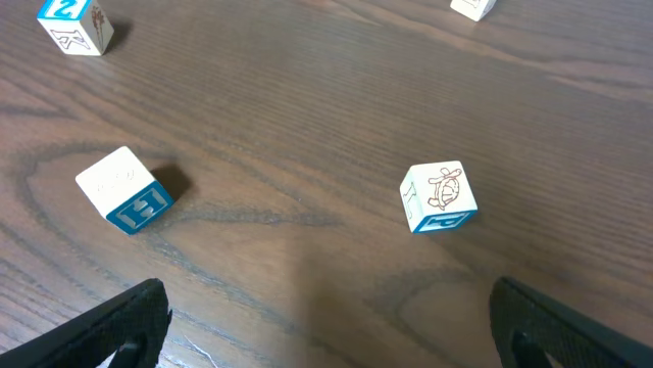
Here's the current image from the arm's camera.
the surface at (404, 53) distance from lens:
26.4cm
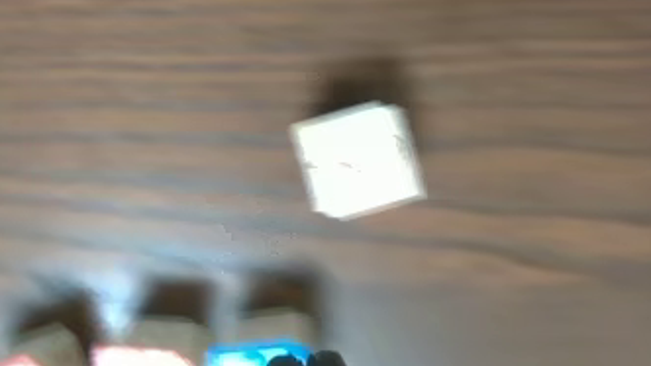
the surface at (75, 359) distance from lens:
23.7cm
